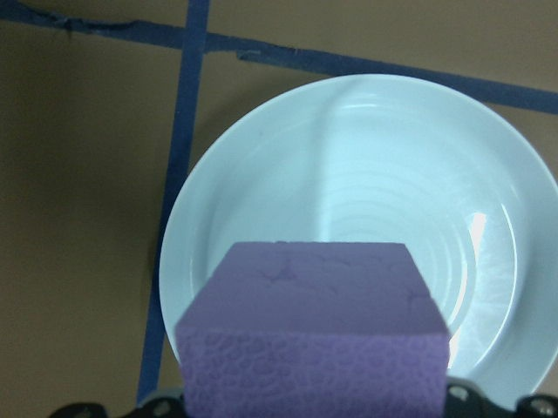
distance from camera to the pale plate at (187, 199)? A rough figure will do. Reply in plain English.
The depth of the pale plate at (187, 199) is 20cm.
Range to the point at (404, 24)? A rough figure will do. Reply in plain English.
In this image, the depth of the point at (404, 24) is roughly 19cm.
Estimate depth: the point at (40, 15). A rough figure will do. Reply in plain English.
The estimated depth of the point at (40, 15) from the camera is 19cm.
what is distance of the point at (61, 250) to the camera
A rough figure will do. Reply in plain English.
From the lens, the point at (61, 250) is about 21cm away.
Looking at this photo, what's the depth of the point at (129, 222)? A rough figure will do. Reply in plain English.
Relative to the camera, the point at (129, 222) sits at a depth of 20cm.
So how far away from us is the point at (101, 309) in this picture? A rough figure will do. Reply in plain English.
The camera depth at the point at (101, 309) is 21cm.
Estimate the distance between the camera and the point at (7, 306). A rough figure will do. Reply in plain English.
From the lens, the point at (7, 306) is about 21cm away.
